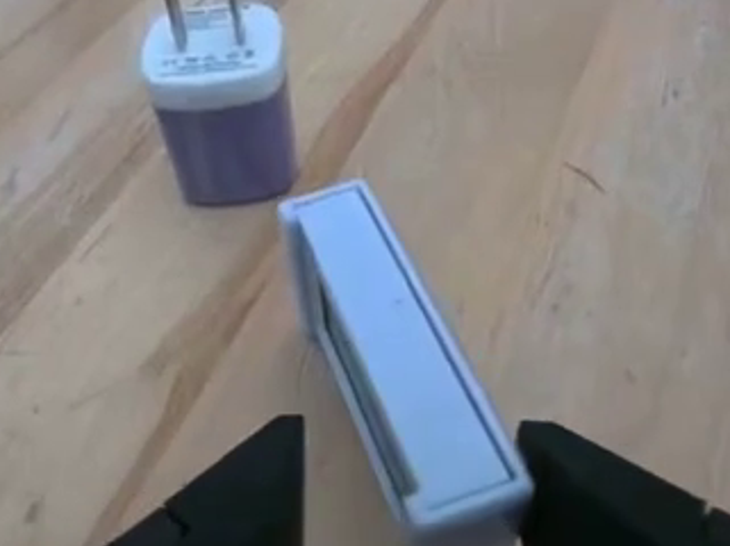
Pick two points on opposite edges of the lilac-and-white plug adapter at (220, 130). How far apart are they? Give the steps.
Physical size: about 4.3 cm
Edge pixels: (207, 8), (228, 202)
Apparent size = sqrt((228 - 207)^2 + (202 - 8)^2) = 195 px
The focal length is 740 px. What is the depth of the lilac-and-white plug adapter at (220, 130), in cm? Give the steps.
Depth = focal length * physical size / apparent size = 740 * 4.3 / 195 = 16.3 cm
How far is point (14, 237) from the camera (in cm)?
17.4
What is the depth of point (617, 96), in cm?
19.1
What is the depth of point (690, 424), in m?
0.13
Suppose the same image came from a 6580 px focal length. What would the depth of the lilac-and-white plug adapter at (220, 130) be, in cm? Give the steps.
Depth = focal length * physical size / apparent size = 6580 * 4.3 / 195 = 145.1 cm
